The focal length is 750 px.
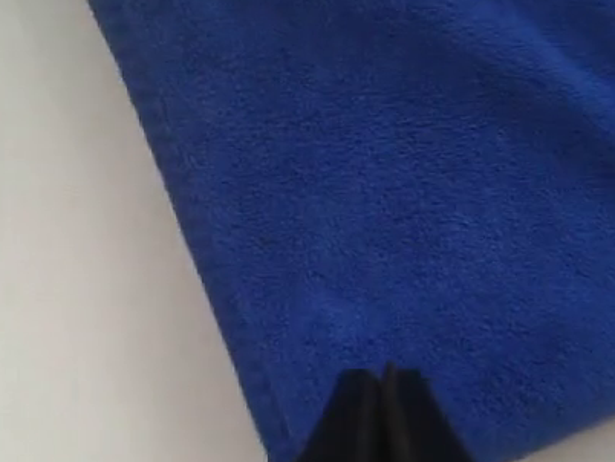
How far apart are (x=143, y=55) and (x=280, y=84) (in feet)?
0.111

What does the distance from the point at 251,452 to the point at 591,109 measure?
130 mm

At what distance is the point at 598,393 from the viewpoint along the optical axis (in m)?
0.197

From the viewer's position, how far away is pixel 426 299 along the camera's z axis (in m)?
0.194

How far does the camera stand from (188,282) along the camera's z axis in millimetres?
199

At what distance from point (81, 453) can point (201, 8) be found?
0.114m

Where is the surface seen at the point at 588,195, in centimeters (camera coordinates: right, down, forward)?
(7.8, -1.0, 20.5)

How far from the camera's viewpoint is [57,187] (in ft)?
0.647

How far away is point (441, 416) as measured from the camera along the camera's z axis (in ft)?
0.325

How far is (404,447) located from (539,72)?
0.458ft

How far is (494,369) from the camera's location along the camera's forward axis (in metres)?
0.194

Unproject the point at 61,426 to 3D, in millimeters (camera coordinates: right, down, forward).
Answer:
(-60, 48, 194)

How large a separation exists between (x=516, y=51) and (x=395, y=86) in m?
0.034

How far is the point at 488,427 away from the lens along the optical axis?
0.628 feet

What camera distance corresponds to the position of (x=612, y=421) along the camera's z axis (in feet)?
0.676

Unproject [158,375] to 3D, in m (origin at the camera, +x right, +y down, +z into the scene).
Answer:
(-0.038, 0.037, 0.198)

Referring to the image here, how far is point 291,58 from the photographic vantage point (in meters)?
0.193

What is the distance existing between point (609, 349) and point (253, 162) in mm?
107
